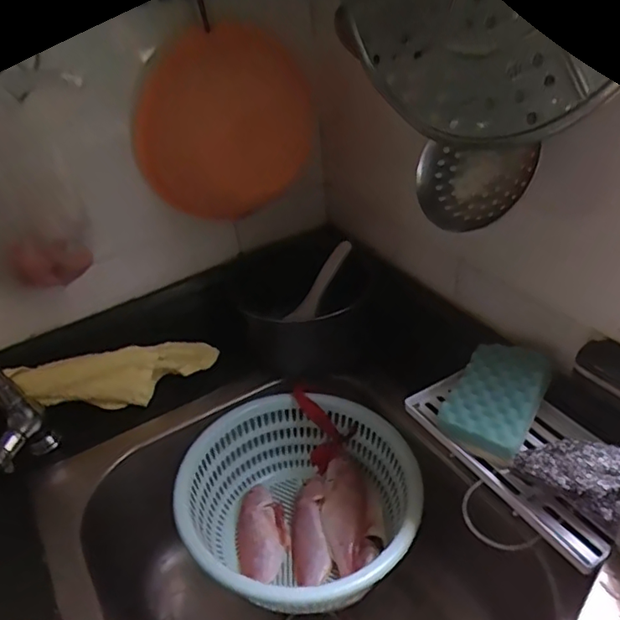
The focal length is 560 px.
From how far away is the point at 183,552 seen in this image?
711 millimetres

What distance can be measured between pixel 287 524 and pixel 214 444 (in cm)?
12.5

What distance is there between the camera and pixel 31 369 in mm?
615

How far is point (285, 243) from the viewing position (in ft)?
2.40

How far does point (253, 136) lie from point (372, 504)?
1.586 ft

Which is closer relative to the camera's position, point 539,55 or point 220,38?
point 539,55

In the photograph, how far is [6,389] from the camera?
571 mm

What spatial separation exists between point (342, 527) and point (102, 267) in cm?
38.8

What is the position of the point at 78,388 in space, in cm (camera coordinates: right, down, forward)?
(-26.4, 8.9, 64.0)

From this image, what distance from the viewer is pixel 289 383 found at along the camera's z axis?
0.69m

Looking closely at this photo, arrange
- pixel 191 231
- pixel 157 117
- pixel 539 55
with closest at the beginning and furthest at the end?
pixel 539 55 < pixel 157 117 < pixel 191 231

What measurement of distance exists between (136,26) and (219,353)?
40.4 cm

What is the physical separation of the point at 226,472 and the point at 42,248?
12.86 inches

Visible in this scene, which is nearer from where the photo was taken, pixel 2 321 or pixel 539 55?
pixel 539 55

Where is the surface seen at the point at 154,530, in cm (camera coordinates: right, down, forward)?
(-19.5, 27.7, 70.6)

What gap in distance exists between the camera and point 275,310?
74.2 centimetres

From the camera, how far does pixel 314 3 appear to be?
2.264ft

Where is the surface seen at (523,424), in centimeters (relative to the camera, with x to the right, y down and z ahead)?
(18.1, 9.7, 47.8)

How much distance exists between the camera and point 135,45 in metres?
0.68

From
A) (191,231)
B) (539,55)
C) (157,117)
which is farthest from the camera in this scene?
(191,231)

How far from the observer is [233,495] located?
683mm

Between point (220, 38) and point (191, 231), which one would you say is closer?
point (220, 38)

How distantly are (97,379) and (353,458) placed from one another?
0.31m
